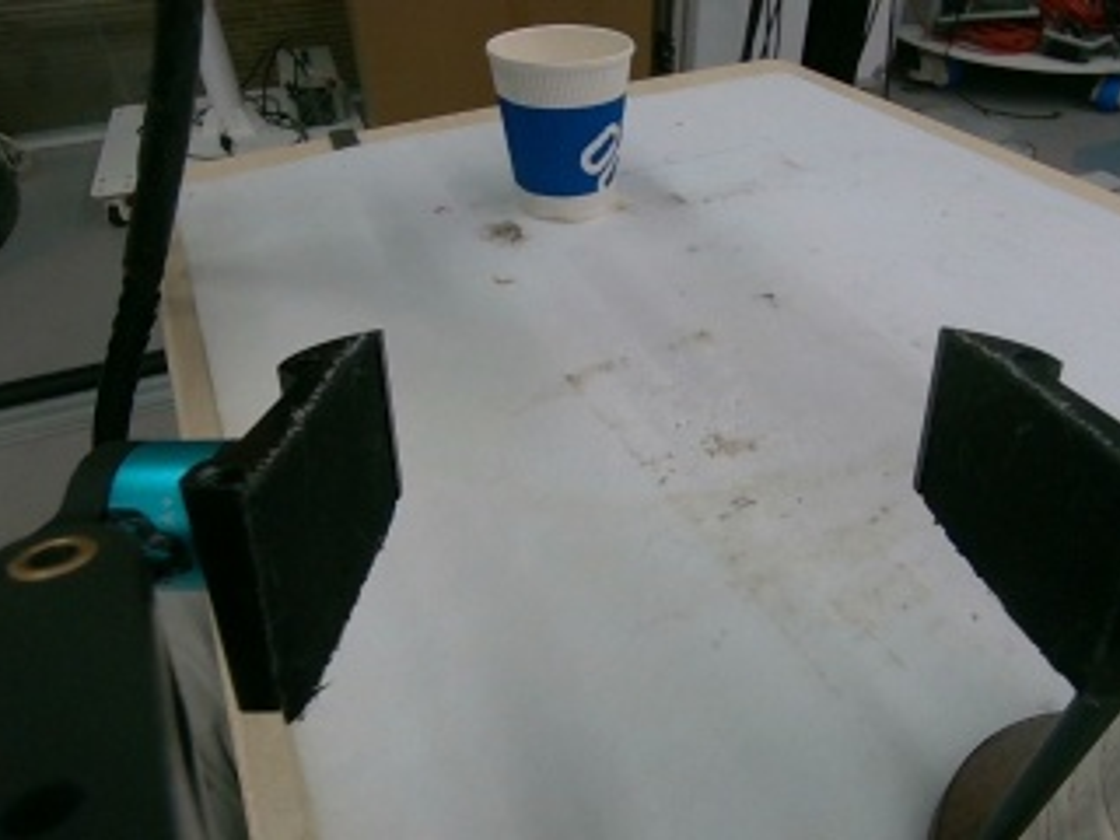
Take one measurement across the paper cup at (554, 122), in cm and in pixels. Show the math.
True size ≈ 6.4 cm
Edge pixels: (505, 122), (621, 122)
Apparent size = 621 − 505 = 116 px
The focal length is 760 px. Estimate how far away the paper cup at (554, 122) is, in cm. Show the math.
Distance from the camera = focal length × true size ÷ apparent size = 760 × 6.4 ÷ 116 = 41.9 cm
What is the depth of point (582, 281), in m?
0.40
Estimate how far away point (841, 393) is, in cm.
32.6
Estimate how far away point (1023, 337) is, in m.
0.36
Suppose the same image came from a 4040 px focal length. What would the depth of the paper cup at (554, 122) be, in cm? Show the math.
Distance from the camera = focal length × true size ÷ apparent size = 4040 × 6.4 ÷ 116 = 222.9 cm
